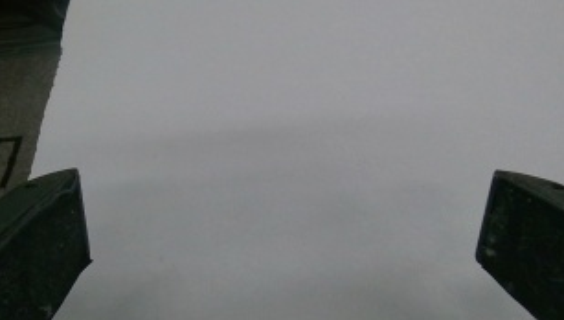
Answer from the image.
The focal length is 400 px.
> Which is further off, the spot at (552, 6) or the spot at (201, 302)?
spot at (552, 6)
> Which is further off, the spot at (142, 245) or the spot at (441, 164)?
spot at (441, 164)
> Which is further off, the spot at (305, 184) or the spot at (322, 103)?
spot at (322, 103)
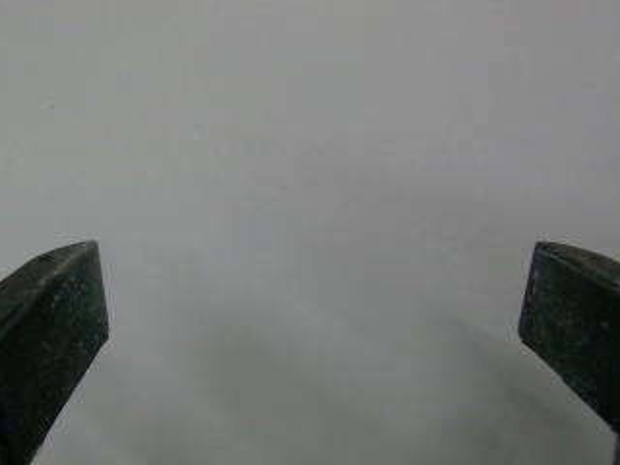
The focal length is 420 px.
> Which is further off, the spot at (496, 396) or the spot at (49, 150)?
spot at (49, 150)
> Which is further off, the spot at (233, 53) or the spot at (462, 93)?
spot at (233, 53)
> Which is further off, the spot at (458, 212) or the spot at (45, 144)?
spot at (45, 144)
